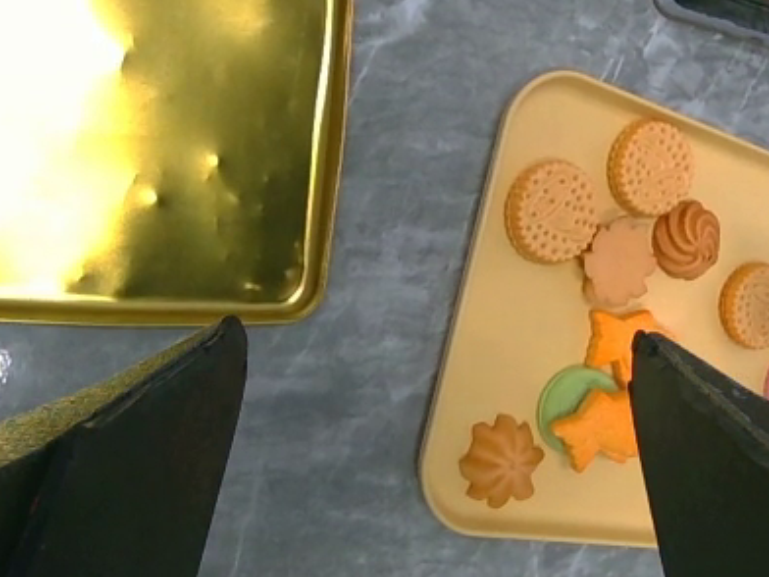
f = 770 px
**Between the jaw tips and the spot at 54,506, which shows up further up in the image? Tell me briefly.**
The jaw tips are further up in the image.

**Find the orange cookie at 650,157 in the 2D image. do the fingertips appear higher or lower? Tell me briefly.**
In the 2D image, the fingertips appear lower than the orange cookie at 650,157.

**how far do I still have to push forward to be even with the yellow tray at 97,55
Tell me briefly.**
Still 6.0 inches.

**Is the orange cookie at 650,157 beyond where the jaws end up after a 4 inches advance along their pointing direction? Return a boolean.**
True

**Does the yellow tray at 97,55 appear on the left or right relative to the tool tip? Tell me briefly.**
Easy: left.

